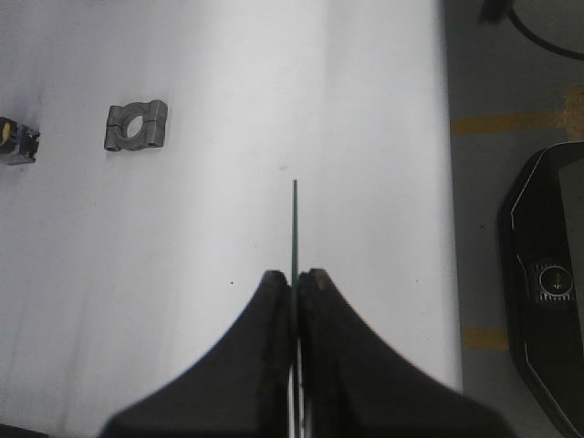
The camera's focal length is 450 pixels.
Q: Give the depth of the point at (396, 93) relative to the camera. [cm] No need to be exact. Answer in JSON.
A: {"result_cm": 30}
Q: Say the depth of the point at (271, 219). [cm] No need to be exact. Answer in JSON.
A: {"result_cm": 31}
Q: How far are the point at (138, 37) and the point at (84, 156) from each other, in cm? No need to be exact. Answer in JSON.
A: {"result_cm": 11}
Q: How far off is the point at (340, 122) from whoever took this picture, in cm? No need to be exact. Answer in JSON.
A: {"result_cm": 31}
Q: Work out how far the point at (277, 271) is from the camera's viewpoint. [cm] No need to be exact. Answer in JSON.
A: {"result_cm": 29}
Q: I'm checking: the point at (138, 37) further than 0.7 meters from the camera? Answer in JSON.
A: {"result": false}
